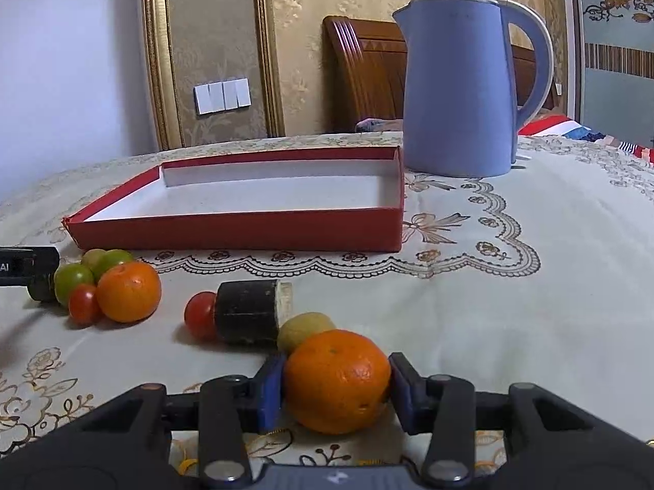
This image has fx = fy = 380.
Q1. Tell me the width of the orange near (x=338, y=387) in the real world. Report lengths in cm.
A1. It's about 3.4 cm across.

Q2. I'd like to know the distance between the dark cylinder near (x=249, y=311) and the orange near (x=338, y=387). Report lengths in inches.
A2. Best guess: 3.2 in.

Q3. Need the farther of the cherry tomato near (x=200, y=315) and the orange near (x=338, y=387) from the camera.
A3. The cherry tomato lies farther out.

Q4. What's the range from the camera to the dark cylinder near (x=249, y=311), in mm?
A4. 181 mm, roughly.

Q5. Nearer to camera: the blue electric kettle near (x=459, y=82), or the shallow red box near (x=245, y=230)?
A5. That would be the shallow red box.

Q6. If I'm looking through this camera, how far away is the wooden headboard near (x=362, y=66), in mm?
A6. Its depth is about 1229 mm.

